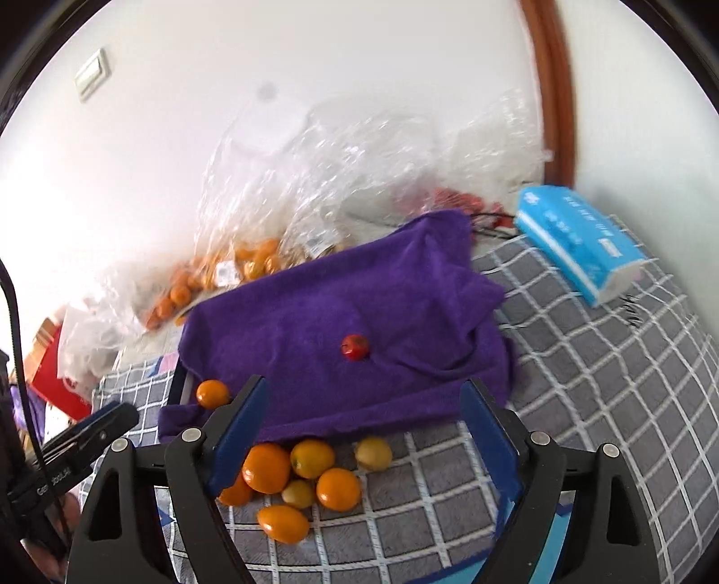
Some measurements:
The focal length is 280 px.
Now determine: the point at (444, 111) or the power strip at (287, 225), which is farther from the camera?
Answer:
I'd need a view that shows the power strip, and this one doesn't.
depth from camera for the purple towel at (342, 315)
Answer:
298 mm, roughly.
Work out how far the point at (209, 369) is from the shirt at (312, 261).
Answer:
I can't spot any shirt.
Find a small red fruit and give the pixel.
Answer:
(355, 347)
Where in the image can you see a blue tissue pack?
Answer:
(580, 243)
